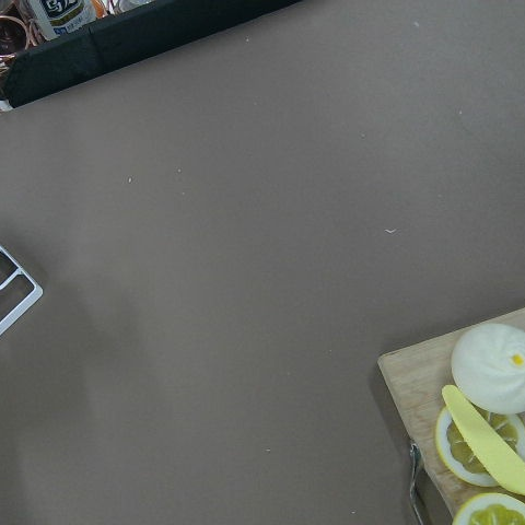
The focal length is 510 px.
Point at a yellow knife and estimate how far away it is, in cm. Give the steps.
Location: (499, 458)
Edges: (478, 459), (501, 437)
Size in the image = sqrt((501 - 478)**2 + (459 - 437)**2) = 32 px
Actual size ~ 2.1 cm
Distance = focal length * actual size / size in the image = 510 * 2.1 / 32 = 33.5 cm
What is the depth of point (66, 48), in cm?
48.5
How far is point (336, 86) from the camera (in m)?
0.472
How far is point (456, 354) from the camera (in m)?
0.342
